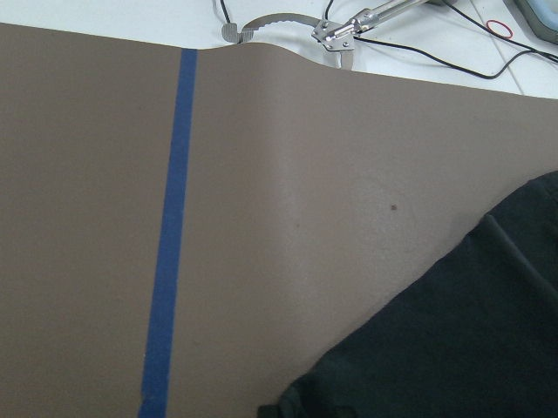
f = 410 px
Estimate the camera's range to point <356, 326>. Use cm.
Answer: 18.9
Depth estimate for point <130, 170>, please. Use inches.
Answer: 8.2
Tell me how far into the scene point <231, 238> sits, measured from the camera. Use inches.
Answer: 7.9
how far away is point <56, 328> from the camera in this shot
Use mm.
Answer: 162
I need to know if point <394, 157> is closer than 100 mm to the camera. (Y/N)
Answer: N
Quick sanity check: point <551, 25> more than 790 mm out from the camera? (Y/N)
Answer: N
